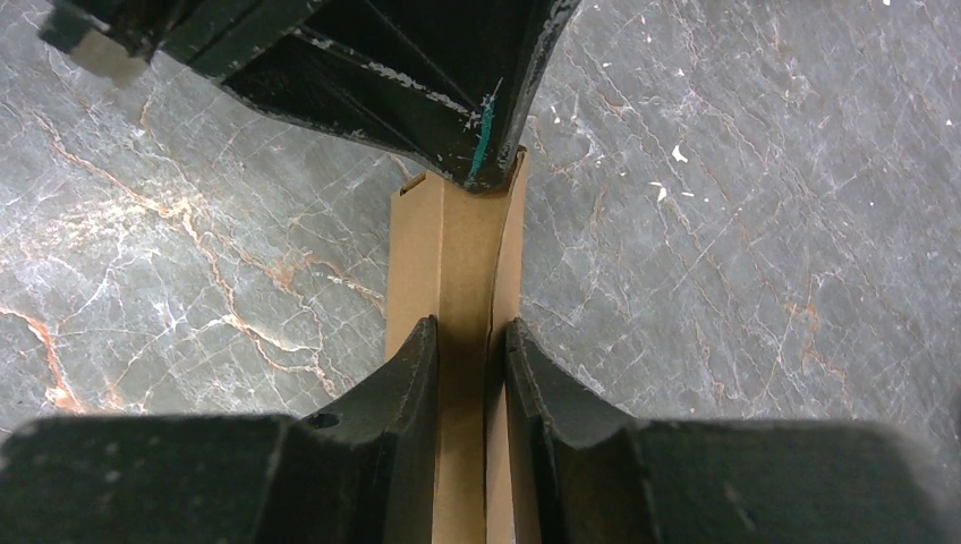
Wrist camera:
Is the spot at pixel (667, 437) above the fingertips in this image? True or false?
False.
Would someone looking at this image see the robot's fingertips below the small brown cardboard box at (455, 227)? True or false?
True.
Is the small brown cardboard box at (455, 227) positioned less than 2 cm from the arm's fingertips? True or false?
False.
